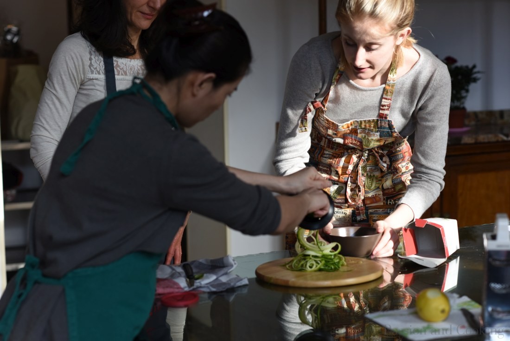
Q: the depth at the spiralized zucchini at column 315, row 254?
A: 8.7 feet
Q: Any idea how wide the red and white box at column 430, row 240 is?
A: 0.5 feet
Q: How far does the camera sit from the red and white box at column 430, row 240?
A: 9.3 feet
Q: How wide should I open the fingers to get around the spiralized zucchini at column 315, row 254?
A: 0.5 feet
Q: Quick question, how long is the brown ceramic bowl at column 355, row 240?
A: 0.5 feet
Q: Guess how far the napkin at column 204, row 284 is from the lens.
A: 8.4 feet
